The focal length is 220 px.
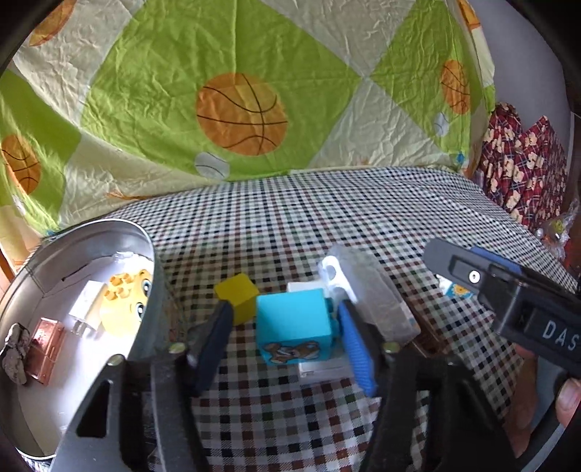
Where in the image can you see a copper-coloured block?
[45,343]

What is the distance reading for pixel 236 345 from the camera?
0.153 meters

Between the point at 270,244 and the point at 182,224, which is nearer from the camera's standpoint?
the point at 270,244

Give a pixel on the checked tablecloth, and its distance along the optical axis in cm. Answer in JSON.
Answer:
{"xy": [327, 225], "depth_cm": 28.1}

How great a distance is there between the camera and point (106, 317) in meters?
0.124

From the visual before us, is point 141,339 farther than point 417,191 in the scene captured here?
No

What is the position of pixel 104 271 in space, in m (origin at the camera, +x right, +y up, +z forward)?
(-0.222, -0.028, 0.207)

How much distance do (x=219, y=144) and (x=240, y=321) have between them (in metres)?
0.309

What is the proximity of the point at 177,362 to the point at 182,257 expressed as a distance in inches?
7.67

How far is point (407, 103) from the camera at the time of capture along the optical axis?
0.356 m

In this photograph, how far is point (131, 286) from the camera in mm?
141

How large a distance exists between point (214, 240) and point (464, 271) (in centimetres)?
25.3

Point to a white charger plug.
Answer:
(85, 305)

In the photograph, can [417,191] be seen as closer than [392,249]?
No

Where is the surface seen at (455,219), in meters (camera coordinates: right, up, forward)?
(0.290, 0.048, 0.291)

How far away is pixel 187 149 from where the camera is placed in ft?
1.110

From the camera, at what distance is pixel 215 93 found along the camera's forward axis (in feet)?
0.922

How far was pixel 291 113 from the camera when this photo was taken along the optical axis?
33.9 centimetres

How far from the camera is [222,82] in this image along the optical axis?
27.1cm

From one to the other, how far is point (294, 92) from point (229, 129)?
5.12 inches
